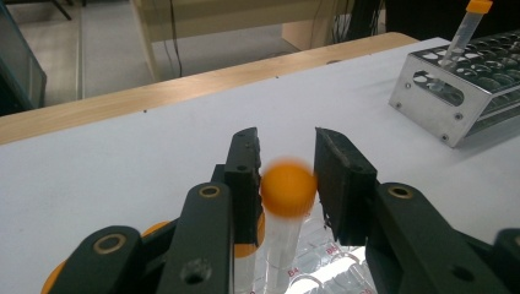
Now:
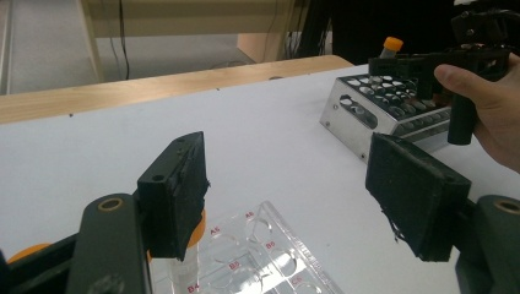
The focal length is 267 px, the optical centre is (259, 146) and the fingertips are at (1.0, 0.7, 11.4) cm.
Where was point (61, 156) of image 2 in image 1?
[142, 148]
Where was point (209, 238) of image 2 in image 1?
[303, 222]
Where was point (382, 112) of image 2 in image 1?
[469, 85]
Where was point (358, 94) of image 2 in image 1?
[438, 69]
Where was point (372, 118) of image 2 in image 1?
[456, 93]
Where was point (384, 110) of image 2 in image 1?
[473, 83]
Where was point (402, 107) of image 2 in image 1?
[495, 77]
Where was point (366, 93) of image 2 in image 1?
[446, 67]
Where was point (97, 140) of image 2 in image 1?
[170, 132]
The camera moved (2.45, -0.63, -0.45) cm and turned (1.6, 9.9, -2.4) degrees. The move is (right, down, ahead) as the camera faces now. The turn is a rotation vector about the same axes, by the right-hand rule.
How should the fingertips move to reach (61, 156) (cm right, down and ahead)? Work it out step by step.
Same point in image 1: (142, 148)
Lens distortion: small
Without the rotation = (142, 148) rotated by (-1.6, -9.9, 2.4) degrees = (82, 150)
Shift in x = 82 - 61 = 21 px
Pixels from centre = 82 - 259 = -177 px
Depth = (focal length * move right - pixels from centre * move ahead) / shift = (267 * 2.45 - (-177) * (-0.45)) / 21 = (654.15 - 79.65) / 21 = 574.5 / 21 = 27.4 cm
Right of the camera: about -20.5 cm
Down from the camera: about 1.0 cm
Offset = (right, down, depth) - fingertips = (-20.5, 1.0, 27.4) - (1.0, 0.7, 11.4) = (-21.5, 0.3, 16.0) cm
Between the fingers? no
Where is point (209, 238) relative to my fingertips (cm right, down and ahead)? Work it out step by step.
Same point in image 1: (303, 222)
Lens distortion: small
Without the rotation = (303, 222) rotated by (-1.6, -9.9, 2.4) degrees = (253, 230)
Shift in x = 253 - 209 = 44 px
Pixels from centre = 253 - 259 = -6 px
Depth = (focal length * move right - pixels from centre * move ahead) / shift = (267 * 2.45 - (-6) * (-0.45)) / 44 = (654.15 - 2.7) / 44 = 651.45 / 44 = 14.8 cm
Right of the camera = (x - centre x) * depth / focal length = (209 - 259) * 14.8 / 267 = -2.8 cm
Down from the camera = (y - centre y) * depth / focal length = (238 - 146) * 14.8 / 267 = 5.1 cm
Offset = (right, down, depth) - fingertips = (-2.8, 5.1, 14.8) - (1.0, 0.7, 11.4) = (-3.8, 4.4, 3.4) cm
Between the fingers? no
